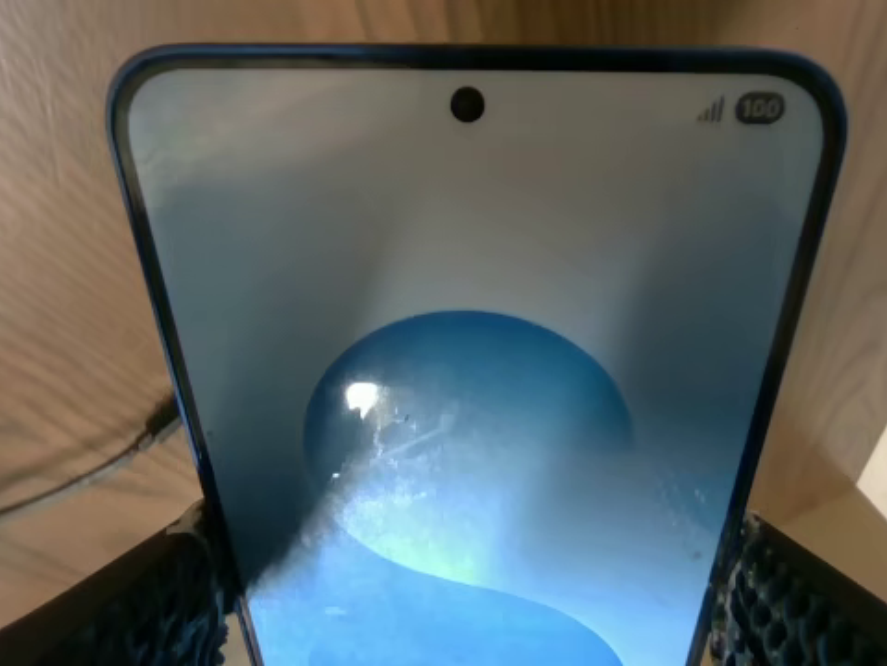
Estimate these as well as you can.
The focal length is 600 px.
How distant is the phone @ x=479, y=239 from the gripper fingertips?
51mm.
